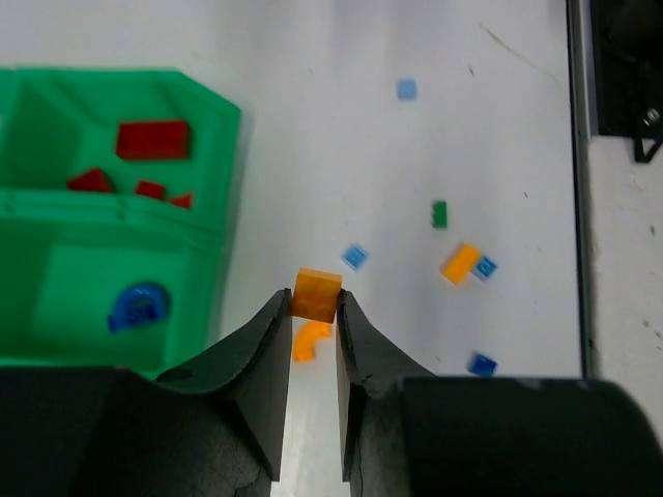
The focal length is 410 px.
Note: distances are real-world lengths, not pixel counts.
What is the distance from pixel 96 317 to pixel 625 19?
21.04 inches

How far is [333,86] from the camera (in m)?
0.400

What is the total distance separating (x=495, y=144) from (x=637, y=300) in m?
0.175

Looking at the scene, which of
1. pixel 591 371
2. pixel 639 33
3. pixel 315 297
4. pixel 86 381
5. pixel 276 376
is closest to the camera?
pixel 86 381

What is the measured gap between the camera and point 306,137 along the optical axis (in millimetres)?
387

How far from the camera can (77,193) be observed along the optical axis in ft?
0.973

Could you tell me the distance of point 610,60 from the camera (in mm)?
373

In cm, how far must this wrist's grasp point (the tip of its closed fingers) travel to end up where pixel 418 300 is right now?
20.7

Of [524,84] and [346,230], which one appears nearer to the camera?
[346,230]

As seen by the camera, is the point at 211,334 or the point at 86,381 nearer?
the point at 86,381

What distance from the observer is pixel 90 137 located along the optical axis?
39.9cm

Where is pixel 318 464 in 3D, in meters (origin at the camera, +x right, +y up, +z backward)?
(-0.009, -0.165, -0.311)

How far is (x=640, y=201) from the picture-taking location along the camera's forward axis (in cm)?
34.3

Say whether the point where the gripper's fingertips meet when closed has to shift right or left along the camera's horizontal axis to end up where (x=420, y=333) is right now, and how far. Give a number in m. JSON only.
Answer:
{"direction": "right", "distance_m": 0.080}

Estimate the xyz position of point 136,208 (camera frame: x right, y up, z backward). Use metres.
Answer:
(-0.140, 0.031, -0.291)

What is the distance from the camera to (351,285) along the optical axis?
1.136ft

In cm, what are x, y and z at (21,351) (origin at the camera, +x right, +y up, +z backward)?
(-26.3, -8.5, -34.1)

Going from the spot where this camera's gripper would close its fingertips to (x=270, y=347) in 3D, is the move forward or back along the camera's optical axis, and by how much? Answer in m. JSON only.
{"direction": "back", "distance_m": 0.057}

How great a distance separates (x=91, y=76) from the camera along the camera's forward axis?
1.075 ft

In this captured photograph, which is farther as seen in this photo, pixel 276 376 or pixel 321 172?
pixel 321 172

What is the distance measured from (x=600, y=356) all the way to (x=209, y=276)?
1.031ft

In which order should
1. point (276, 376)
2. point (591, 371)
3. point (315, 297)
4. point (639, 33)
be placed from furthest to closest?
point (639, 33) → point (591, 371) → point (315, 297) → point (276, 376)

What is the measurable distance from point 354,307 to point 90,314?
1.037 ft

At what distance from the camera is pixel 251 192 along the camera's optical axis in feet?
1.233

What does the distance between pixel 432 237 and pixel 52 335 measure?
0.342m

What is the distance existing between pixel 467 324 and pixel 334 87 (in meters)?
0.256

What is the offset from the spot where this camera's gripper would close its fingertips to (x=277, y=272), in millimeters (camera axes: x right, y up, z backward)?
(-40, -1, -204)
